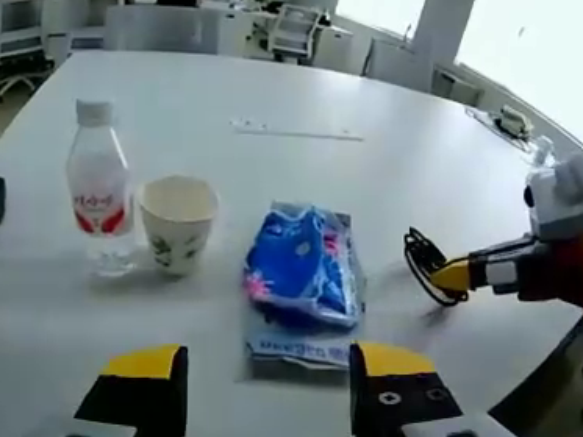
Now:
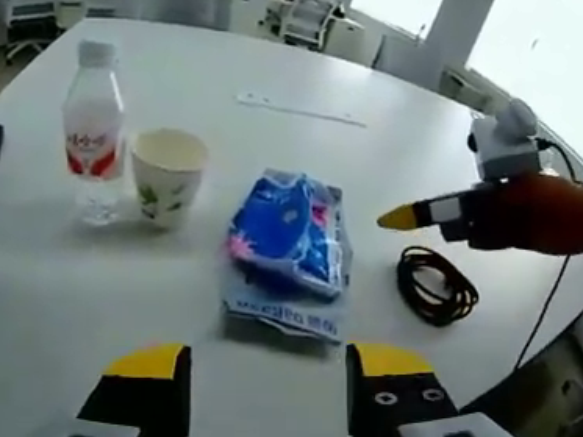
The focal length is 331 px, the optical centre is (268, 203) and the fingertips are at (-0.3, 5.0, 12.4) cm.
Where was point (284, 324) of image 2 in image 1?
[307, 360]
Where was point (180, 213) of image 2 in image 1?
[194, 258]
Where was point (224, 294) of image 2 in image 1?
[246, 336]
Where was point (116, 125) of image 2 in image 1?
[122, 181]
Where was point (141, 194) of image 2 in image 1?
[153, 244]
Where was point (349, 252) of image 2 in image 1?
[362, 278]
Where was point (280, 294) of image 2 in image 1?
[299, 329]
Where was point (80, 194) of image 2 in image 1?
[92, 248]
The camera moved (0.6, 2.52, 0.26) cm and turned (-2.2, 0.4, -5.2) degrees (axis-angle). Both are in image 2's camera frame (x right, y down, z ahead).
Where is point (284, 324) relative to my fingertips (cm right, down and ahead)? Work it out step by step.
Same point in image 1: (307, 360)
Lens distortion: too large to triangulate
Estimated depth ~ 24.9 cm
Right of the camera ~ 1.3 cm
Down from the camera ~ 9.5 cm
From the fingertips = (right, down, depth) - fingertips = (1.3, 9.5, 24.9) - (-0.3, 5.0, 12.4) = (1.6, 4.5, 12.5) cm
Between the fingers? no
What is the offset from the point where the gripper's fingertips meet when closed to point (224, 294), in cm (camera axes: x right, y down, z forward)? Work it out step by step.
Same point in image 1: (246, 336)
Lens distortion: too large to triangulate
Estimated depth ~ 26.6 cm
Right of the camera ~ -3.7 cm
Down from the camera ~ 7.5 cm
From the fingertips = (right, down, depth) - fingertips = (-3.7, 7.5, 26.6) - (-0.3, 5.0, 12.4) = (-3.4, 2.5, 14.2) cm
Between the fingers? no
